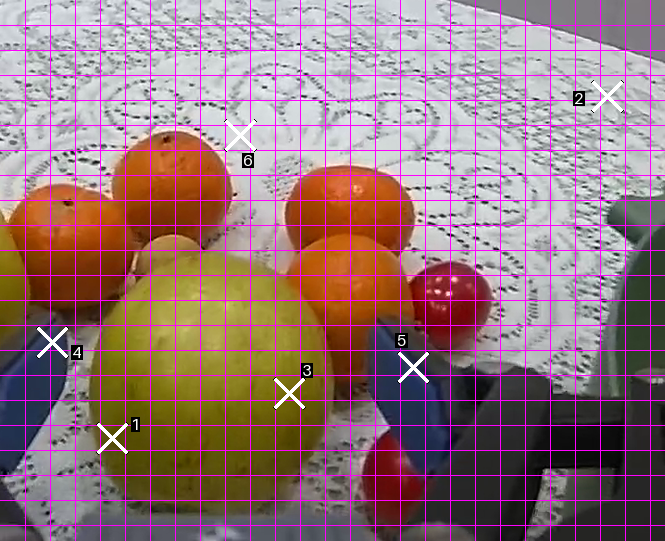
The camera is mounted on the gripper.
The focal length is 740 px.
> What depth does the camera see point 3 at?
roughly 17.7 cm
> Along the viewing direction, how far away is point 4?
roughly 12.0 cm
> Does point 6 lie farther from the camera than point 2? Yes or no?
no
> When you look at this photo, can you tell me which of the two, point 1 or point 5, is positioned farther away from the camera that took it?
point 1
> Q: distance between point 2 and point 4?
roughly 42.7 cm
